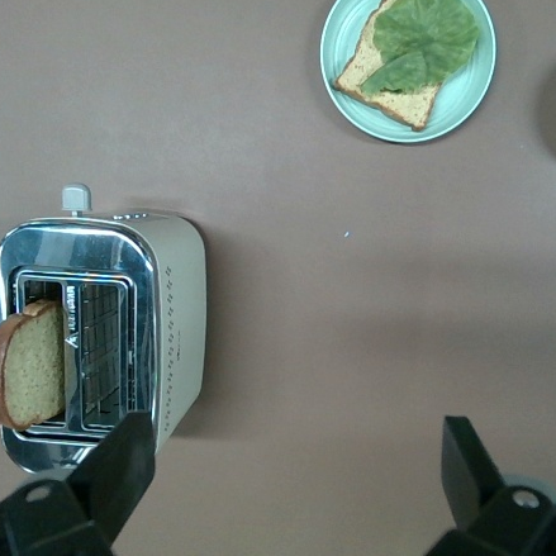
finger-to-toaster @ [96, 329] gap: 0.373 m
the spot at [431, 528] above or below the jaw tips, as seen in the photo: below
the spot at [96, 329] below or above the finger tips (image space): above
